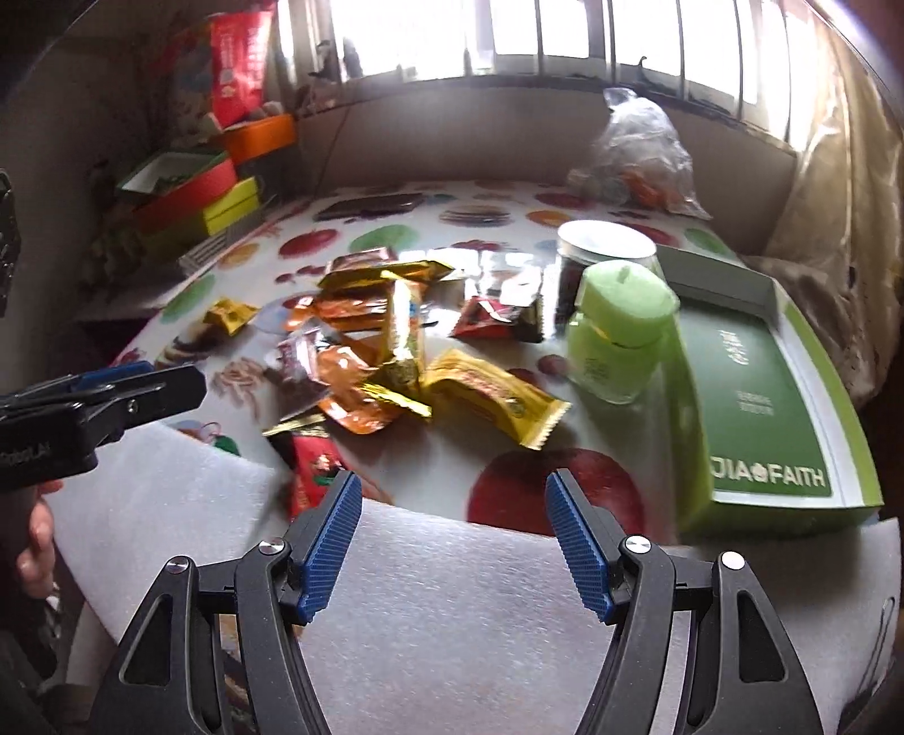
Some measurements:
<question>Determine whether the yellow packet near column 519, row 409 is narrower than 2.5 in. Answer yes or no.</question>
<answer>yes</answer>
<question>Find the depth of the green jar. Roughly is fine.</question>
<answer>approx. 6 in</answer>
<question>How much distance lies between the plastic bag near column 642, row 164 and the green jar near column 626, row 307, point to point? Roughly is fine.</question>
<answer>approx. 17 in</answer>
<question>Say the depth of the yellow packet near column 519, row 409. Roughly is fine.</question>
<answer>approx. 7 in</answer>
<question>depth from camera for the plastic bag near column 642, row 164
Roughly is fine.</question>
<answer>approx. 15 in</answer>
